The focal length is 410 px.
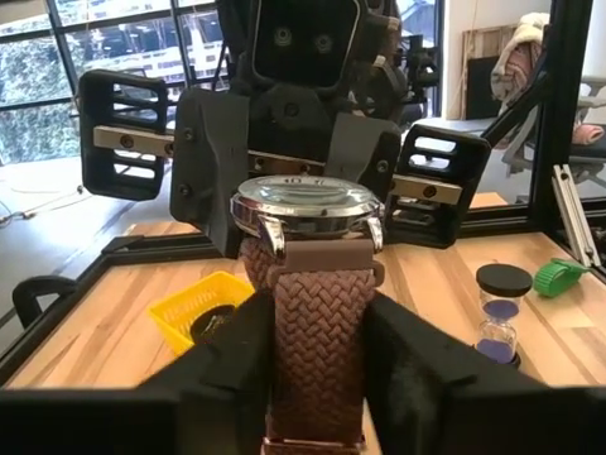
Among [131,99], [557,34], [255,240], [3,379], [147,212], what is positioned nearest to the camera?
[255,240]

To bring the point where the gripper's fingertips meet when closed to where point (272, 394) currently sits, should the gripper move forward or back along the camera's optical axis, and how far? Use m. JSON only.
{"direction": "back", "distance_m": 0.019}

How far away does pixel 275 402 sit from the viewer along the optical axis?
9.2 centimetres

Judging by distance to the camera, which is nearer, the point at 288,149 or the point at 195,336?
the point at 288,149

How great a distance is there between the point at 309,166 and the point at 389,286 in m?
0.409

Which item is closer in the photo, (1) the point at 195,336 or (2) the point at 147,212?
(1) the point at 195,336

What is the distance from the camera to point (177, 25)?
4108mm

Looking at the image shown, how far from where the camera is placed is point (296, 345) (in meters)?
0.091

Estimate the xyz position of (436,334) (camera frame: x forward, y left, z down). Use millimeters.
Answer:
(78, -25, 20)

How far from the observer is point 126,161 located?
0.629 ft

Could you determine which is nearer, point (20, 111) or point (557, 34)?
point (557, 34)

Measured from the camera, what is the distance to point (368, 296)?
95 mm

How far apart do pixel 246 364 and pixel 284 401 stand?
0.033 metres

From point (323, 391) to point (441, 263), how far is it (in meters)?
0.551

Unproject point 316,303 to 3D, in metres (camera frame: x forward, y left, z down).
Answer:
(0.092, -0.003, 0.017)

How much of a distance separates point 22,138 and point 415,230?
18.176 feet

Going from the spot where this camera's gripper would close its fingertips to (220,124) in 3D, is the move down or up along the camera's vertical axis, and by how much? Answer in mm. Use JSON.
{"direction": "up", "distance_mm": 61}

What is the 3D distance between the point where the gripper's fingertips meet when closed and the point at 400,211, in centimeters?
11.4

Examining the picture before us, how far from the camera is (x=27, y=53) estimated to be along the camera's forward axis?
418.4 cm

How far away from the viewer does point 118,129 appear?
0.587ft

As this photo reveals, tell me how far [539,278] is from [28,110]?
5340 mm

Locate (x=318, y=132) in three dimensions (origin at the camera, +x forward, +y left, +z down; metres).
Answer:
(0.188, -0.007, -0.043)

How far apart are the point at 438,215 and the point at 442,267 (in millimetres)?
413

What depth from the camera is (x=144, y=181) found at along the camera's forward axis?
0.197m

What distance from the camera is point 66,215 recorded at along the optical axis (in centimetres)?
359.6

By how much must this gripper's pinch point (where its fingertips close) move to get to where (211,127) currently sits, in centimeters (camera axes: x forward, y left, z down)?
(4.9, 3.9, -5.9)

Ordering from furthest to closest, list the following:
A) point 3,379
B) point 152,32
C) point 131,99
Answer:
1. point 152,32
2. point 3,379
3. point 131,99
